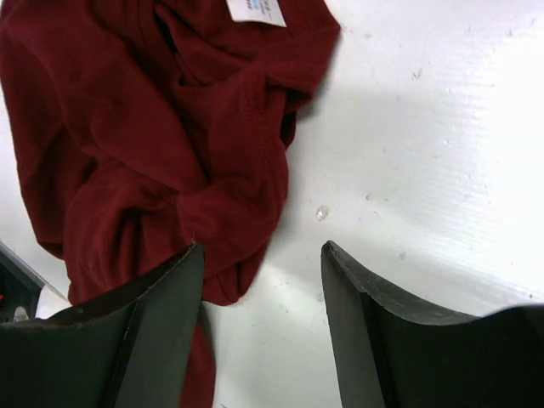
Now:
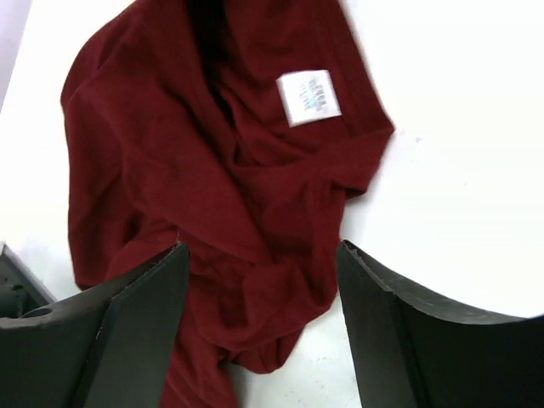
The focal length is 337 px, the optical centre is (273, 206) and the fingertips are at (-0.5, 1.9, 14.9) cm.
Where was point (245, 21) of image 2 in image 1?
out of view
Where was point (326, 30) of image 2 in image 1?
out of view
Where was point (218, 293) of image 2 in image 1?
[171, 226]
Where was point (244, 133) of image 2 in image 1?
[181, 48]
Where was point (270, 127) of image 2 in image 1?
[210, 40]
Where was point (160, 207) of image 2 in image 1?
[106, 146]
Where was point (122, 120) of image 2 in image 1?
[55, 54]
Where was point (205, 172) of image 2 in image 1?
[146, 99]
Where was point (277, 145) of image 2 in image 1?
[217, 57]
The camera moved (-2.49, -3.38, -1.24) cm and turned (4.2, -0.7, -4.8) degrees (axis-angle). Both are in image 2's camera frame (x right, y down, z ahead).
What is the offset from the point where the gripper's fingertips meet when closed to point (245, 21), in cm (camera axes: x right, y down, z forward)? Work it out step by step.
Same point in image 1: out of view, so can't triangulate
Estimated depth ≈ 21.3 cm
Right of the camera = (x - centre x) × depth / focal length = (245 - 273) × 21.3 / 337 = -1.8 cm
Down from the camera = (y - centre y) × depth / focal length = (21 - 206) × 21.3 / 337 = -11.7 cm
Offset = (right, down, depth) - fingertips = (-1.8, -11.7, 21.3) - (-0.5, 1.9, 14.9) = (-1.3, -13.6, 6.4) cm
Between the fingers? no
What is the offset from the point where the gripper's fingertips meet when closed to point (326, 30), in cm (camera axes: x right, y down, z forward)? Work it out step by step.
Same point in image 1: out of view, so can't triangulate
Estimated depth ≈ 21.3 cm
Right of the camera ≈ 3.4 cm
Down from the camera ≈ -11.3 cm
Offset = (right, down, depth) - fingertips = (3.4, -11.3, 21.3) - (-0.5, 1.9, 14.9) = (3.9, -13.2, 6.4) cm
Between the fingers? no
